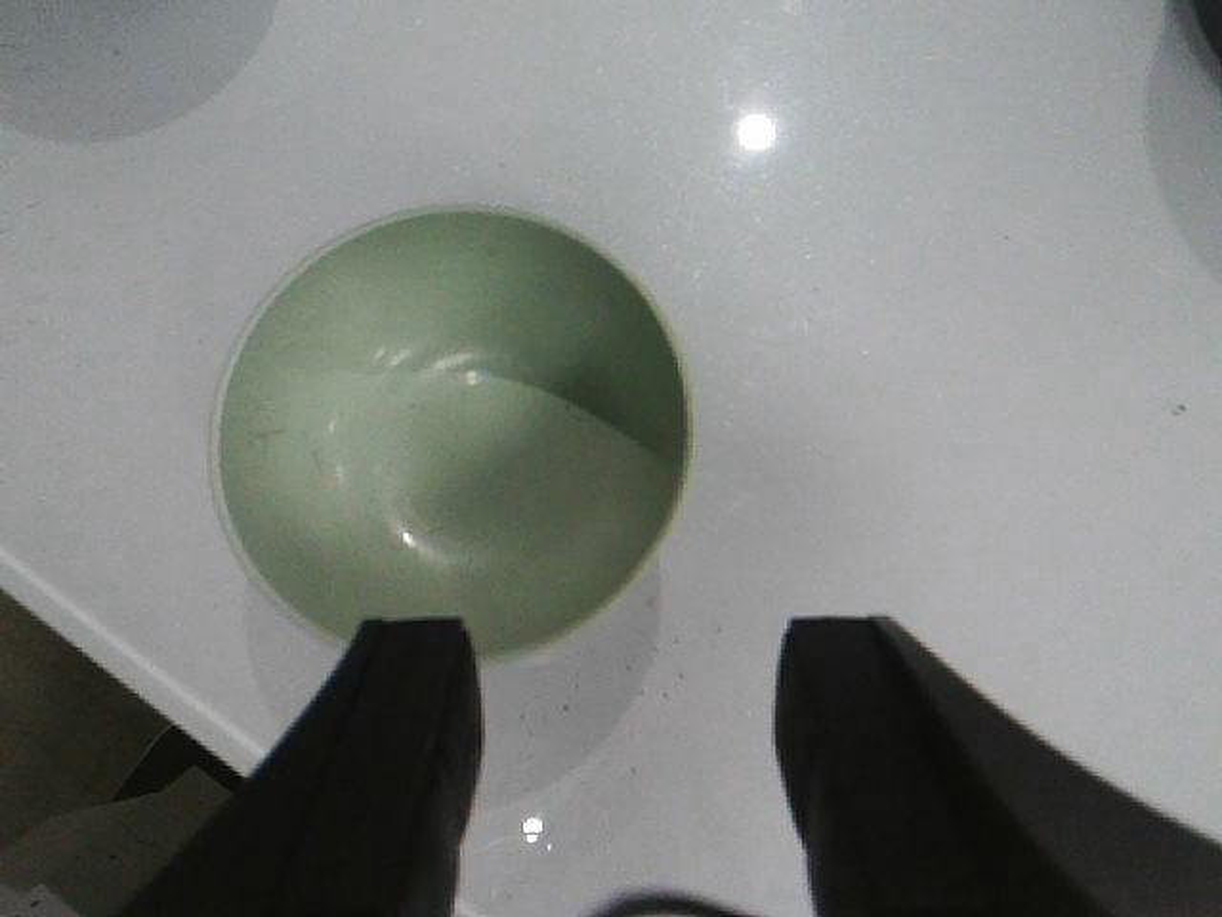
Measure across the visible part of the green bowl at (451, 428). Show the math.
Actual size: about 12.7 cm
Edge pixels: (219, 400), (686, 455)
Size in the image = sqrt((686 - 219)^2 + (455 - 400)^2) = 470 px
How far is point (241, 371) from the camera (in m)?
0.260
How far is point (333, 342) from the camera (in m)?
0.282
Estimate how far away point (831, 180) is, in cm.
33.6
